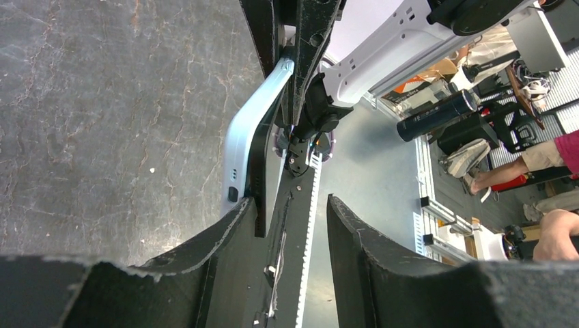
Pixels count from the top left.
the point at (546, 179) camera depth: 3.13 meters.
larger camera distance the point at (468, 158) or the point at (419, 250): The point at (468, 158).
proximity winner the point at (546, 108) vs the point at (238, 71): The point at (238, 71).
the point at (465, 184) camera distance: 3.29 meters.
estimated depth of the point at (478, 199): 3.34 meters.
